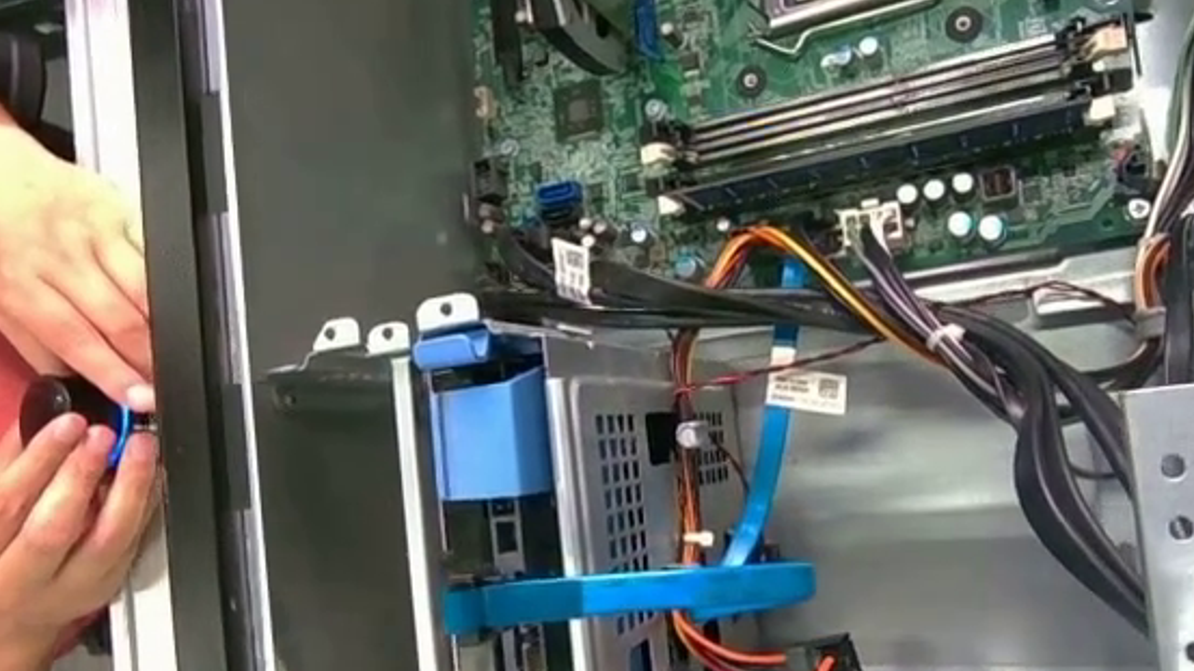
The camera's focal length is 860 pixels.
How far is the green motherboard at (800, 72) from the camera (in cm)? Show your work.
True size ≈ 24.9 cm
Edges: (478, 72), (1130, 72)
Size in pixels = 1130 - 478 = 652 px
Distance from the camera = focal length * true size / size in pixels = 860 * 24.9 / 652 = 32.8 cm
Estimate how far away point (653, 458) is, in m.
0.252
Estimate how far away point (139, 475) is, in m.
0.440
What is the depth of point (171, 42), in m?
0.218
